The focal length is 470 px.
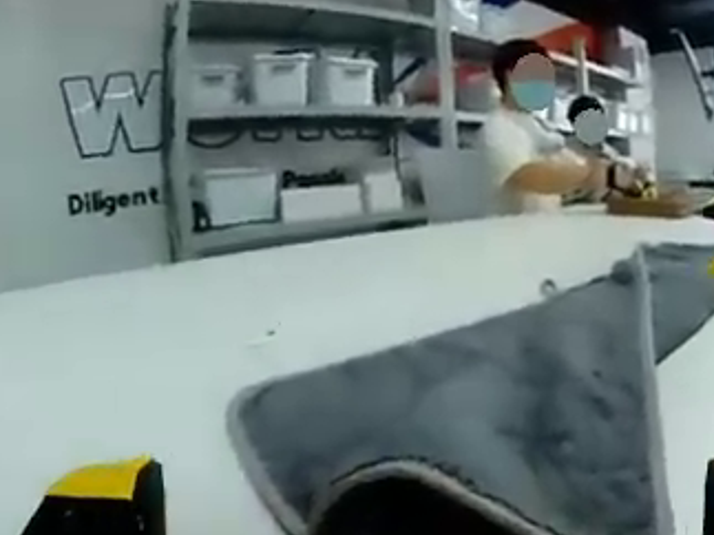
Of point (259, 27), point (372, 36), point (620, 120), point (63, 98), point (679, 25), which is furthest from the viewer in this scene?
point (679, 25)

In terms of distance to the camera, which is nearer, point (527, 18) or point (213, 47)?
point (213, 47)

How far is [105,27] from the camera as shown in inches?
83.19

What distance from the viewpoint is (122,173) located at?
2317 mm

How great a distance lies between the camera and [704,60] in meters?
4.656

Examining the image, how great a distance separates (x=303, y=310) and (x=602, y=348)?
31.1cm

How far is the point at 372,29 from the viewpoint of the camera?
2613mm

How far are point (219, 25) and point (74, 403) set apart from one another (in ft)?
8.179

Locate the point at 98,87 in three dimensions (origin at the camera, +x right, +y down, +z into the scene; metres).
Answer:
(-1.459, -0.959, 2.161)

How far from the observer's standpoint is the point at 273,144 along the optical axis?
276.0 cm

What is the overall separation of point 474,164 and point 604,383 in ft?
5.418

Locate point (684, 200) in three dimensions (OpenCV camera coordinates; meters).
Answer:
(0.970, -0.203, 1.144)

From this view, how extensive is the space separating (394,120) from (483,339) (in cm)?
285.8

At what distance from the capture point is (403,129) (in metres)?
3.138

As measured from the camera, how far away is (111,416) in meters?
0.273

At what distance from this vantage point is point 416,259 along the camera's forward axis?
772mm

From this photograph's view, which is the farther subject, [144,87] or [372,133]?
[372,133]

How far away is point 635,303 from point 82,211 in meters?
2.570

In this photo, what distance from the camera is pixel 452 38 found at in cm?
273.0

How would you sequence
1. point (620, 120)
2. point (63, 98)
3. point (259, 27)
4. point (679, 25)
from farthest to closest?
point (679, 25) > point (620, 120) > point (259, 27) > point (63, 98)

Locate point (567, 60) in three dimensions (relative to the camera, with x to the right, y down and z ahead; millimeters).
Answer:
(1651, -1689, 3252)

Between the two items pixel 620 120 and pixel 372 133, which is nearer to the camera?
pixel 372 133

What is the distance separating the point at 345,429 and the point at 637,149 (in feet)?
17.121
